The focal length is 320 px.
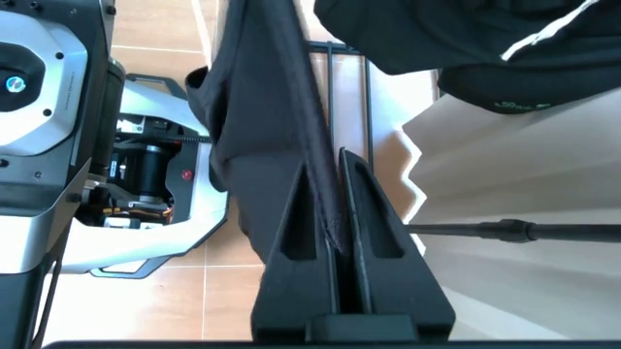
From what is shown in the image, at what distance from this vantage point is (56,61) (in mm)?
313

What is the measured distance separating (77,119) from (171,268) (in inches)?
34.80

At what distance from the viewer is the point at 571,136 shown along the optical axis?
23.20 inches

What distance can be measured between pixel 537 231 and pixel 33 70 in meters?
0.605

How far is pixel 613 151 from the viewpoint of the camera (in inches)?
20.94

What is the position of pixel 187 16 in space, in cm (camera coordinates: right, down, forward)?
(-45.7, -60.0, 118.6)

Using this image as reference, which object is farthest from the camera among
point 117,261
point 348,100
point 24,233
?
point 348,100

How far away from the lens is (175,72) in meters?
1.145

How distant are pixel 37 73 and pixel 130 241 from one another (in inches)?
24.82

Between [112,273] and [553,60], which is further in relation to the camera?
[112,273]

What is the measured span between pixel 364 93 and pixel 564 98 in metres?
0.762

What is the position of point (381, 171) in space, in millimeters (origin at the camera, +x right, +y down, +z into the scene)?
(296, -7, 1225)

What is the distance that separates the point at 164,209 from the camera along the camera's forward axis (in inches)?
35.83

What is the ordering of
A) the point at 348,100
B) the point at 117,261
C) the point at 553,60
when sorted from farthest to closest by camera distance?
1. the point at 348,100
2. the point at 117,261
3. the point at 553,60

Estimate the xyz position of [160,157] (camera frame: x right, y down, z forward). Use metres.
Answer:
(-0.423, -0.045, 0.898)

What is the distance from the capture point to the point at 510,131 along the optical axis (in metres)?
0.713

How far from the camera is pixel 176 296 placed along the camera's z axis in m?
1.076

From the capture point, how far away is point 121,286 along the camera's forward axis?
105.3 cm

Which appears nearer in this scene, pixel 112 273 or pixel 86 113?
pixel 86 113

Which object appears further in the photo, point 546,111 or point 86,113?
point 546,111

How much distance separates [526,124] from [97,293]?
4.415 feet

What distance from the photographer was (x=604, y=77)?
472 mm

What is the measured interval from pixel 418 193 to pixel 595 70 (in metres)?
0.801
